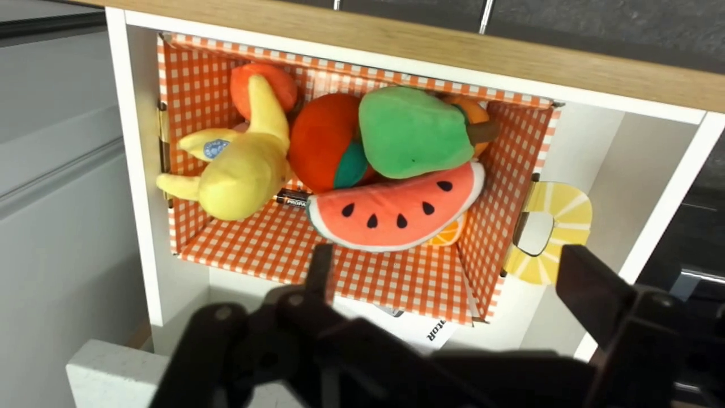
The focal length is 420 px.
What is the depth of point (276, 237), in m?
0.40
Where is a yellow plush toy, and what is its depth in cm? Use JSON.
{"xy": [245, 174], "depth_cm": 29.5}
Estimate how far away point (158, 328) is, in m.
0.45
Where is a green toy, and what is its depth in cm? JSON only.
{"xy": [416, 132], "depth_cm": 29.3}
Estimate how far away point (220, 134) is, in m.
0.33
